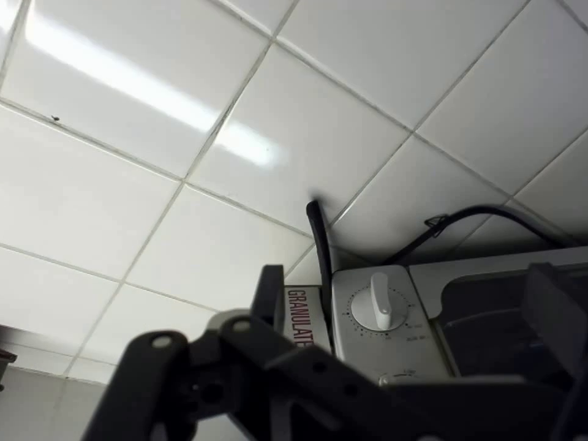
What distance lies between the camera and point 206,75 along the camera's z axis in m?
0.270

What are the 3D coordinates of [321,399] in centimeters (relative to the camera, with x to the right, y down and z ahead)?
(0.5, 3.3, 8.3)

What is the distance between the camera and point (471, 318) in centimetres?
32.0

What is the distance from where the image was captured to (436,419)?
0.079m

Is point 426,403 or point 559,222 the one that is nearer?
point 426,403

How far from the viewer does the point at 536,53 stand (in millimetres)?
274

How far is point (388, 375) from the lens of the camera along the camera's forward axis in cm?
27.9

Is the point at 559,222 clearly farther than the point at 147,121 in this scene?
Yes

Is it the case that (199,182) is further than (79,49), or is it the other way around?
(199,182)

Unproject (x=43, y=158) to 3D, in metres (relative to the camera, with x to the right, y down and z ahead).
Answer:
(-0.159, -0.039, 0.298)

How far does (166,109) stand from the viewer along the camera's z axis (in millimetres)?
282

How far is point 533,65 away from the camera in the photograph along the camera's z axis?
0.279 meters

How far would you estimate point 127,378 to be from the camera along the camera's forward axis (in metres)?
0.098

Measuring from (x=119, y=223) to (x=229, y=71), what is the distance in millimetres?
142

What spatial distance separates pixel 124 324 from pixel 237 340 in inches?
12.96

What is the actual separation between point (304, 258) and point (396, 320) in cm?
9.7

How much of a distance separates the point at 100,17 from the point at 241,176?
0.404 ft

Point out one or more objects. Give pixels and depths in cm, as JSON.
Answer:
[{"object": "raised bar", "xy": [380, 295], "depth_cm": 30.4}]
